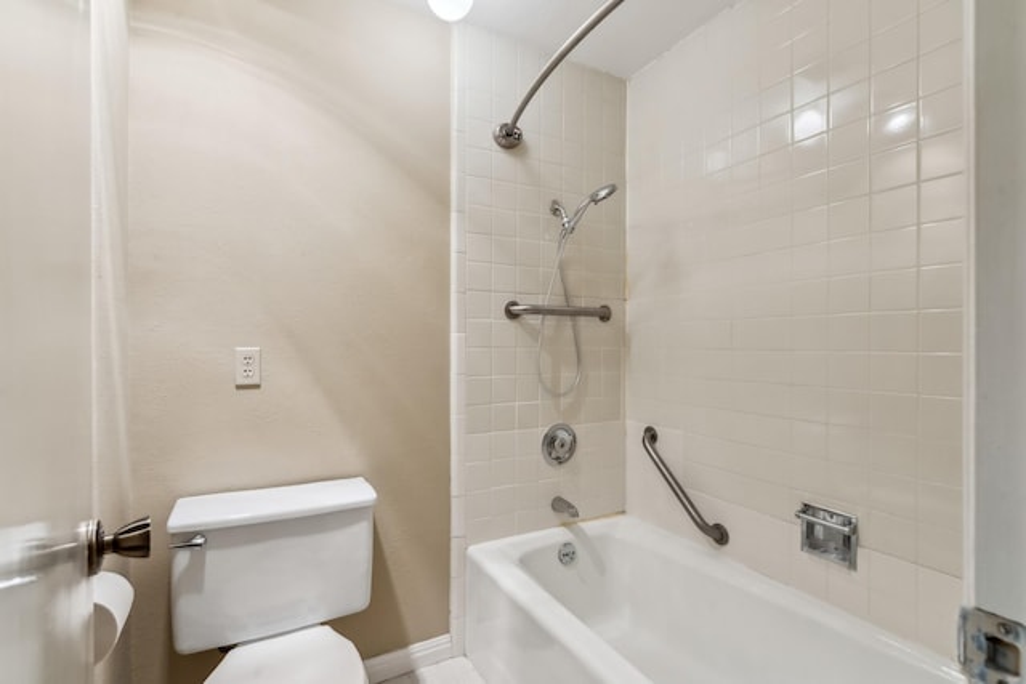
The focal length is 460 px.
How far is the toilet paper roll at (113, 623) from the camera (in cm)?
88.4
